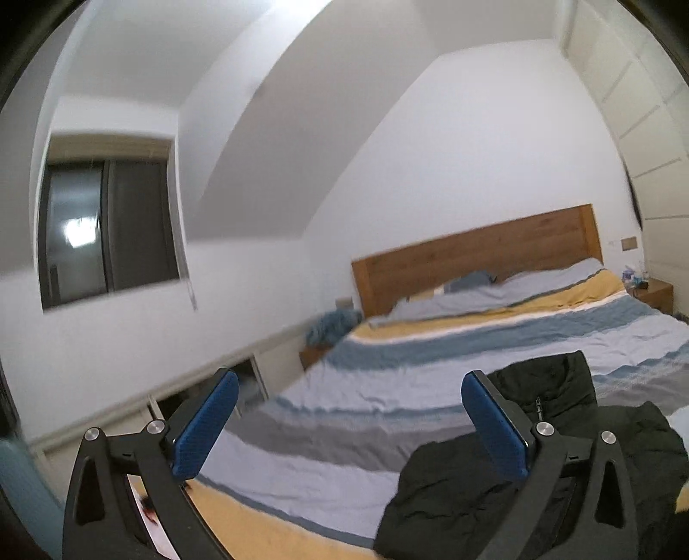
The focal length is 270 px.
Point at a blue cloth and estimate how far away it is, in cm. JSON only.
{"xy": [336, 323], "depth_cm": 191.3}
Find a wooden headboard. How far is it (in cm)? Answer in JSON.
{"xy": [560, 238], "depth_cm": 127.2}
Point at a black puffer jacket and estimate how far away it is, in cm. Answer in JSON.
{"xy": [451, 502], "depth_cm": 25.9}
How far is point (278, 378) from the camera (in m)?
1.801
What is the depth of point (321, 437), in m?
0.644
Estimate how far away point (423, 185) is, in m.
1.704
